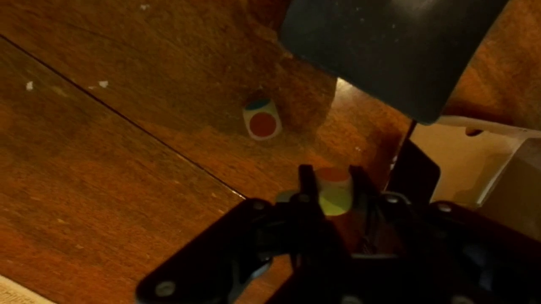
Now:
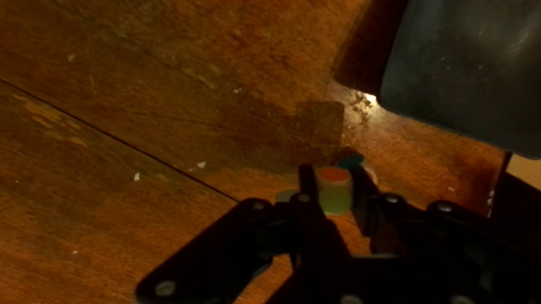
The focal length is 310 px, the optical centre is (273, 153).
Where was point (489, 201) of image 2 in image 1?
[392, 166]
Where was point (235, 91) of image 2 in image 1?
[142, 7]
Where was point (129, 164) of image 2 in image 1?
[20, 71]
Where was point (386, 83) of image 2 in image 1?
[289, 20]
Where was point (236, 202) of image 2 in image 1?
[141, 130]
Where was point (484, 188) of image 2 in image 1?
[389, 153]
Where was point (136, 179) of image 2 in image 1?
[29, 88]
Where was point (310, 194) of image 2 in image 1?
on the gripper
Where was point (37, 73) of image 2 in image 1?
out of view
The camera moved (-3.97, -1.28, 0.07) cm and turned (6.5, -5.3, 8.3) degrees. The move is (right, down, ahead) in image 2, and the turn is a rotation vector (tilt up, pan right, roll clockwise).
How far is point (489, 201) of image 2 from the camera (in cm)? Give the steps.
Match in image 1: (392, 166)
Lens distortion: small
With the camera's turn undone = (392, 166) rotated by (-6.5, 5.3, -8.3) degrees = (431, 182)
Disparity in x = 431 − 489 = -58 px
Pixels from centre = 431 − 273 = 158 px
Depth = (focal length × move right − pixels from centre × move ahead) / disparity = (310 × (-3.97) − 158 × 0.07) / (-58) = (-1230.7 − 11.06) / (-58) = -1241.76 / (-58) = 21.4 cm
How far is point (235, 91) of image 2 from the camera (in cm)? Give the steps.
Match in image 1: (142, 7)
Lens distortion: small
With the camera's turn undone = (142, 7) rotated by (-6.5, 5.3, -8.3) degrees = (164, 69)
Disparity in x = 164 − 235 = -71 px
Pixels from centre = 164 − 273 = -109 px
Depth = (focal length × move right − pixels from centre × move ahead) / disparity = (310 × (-3.97) − (-109) × 0.07) / (-71) = (-1230.7 − (-7.63)) / (-71) = -1223.07 / (-71) = 17.2 cm
